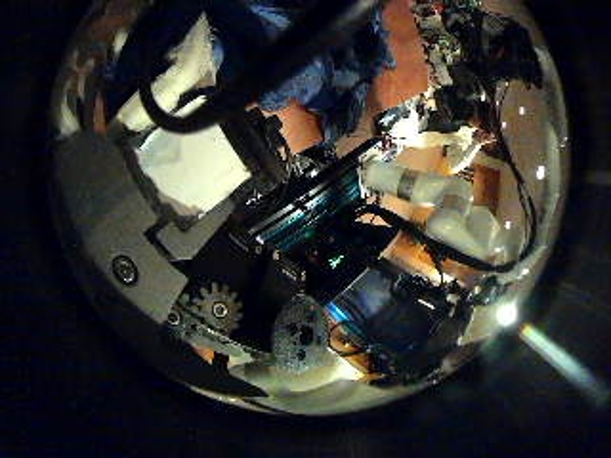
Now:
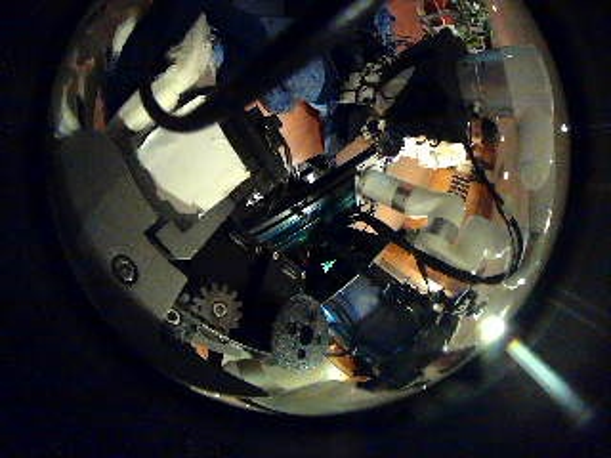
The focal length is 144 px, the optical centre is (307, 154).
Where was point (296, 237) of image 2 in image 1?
[300, 234]
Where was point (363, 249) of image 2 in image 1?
[371, 242]
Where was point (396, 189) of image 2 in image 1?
[400, 178]
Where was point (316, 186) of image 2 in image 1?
[317, 179]
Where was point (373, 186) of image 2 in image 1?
[376, 176]
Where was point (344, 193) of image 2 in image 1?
[347, 186]
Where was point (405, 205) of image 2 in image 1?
[411, 193]
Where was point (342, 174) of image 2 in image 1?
[344, 166]
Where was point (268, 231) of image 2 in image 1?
[269, 229]
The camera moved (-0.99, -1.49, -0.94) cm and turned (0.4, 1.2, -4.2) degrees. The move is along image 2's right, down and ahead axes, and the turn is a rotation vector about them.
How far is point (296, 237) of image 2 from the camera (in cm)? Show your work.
Same point in image 1: (300, 234)
Lens distortion: too large to triangulate
Depth ≈ 36.4 cm
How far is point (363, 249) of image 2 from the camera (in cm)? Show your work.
Same point in image 1: (371, 242)
Lens distortion: too large to triangulate
Depth ≈ 36.3 cm
